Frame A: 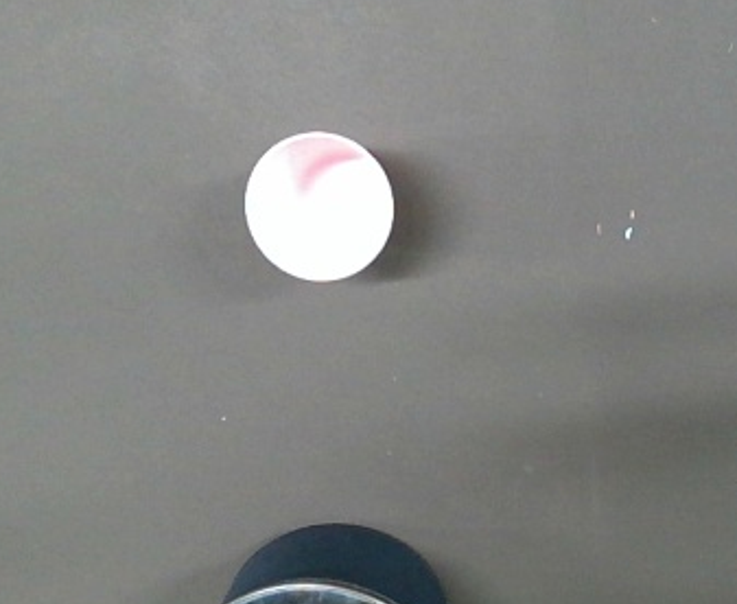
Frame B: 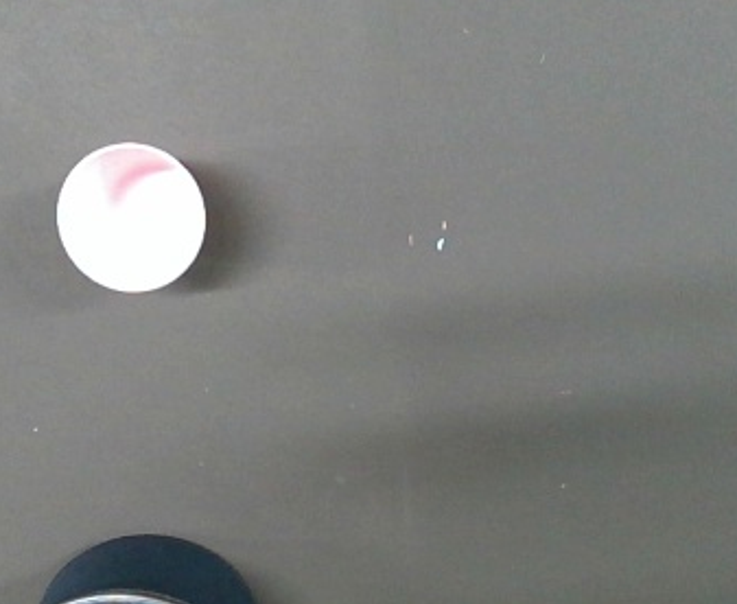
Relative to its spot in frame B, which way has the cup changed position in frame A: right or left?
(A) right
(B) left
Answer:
A
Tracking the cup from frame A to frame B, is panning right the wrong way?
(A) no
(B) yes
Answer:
B
